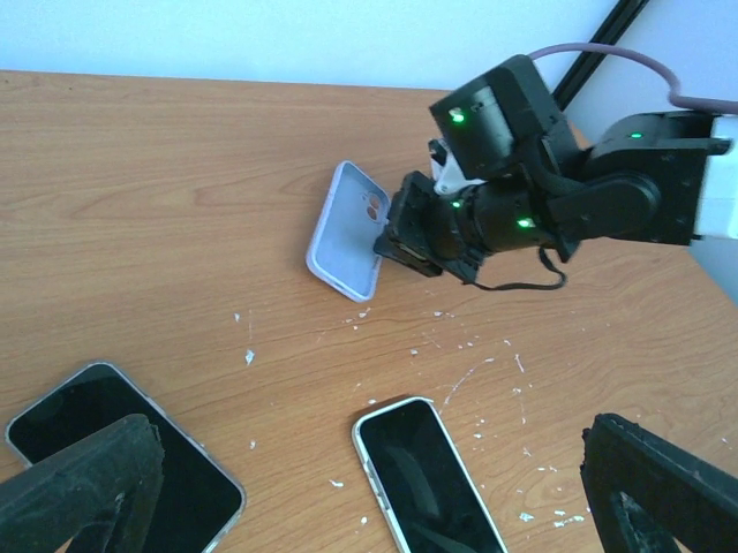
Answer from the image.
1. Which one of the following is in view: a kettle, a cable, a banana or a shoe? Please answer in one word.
Cable
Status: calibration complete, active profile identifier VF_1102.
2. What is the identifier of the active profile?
The active profile identifier is VF_1102.
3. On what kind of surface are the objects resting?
A wood-grain tabletop
4. If I'm looking through this camera, how far away is the phone case at column 344, row 230? Measure in cm. Number only.
46.3
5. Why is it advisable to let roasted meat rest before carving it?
Resting allows the meat to retain more of its juices when it is carved.
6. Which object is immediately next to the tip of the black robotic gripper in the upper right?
A light blue phone case
7. Which is at less depth: the spot at column 617, row 111 or the spot at column 260, row 210?
spot at column 260, row 210
